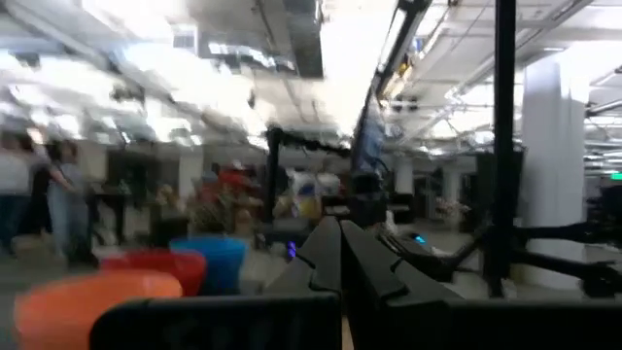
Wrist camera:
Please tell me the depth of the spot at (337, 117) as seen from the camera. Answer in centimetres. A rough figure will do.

approximately 488 centimetres

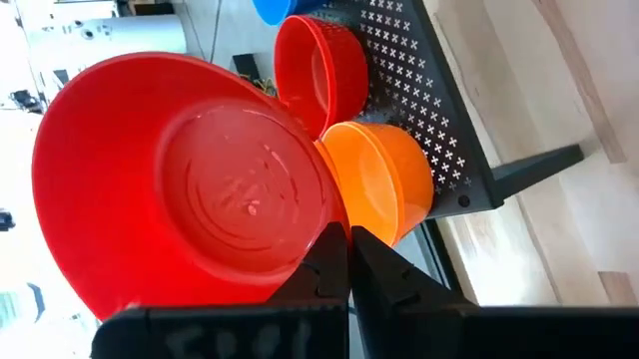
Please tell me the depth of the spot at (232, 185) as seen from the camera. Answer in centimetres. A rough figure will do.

approximately 15 centimetres

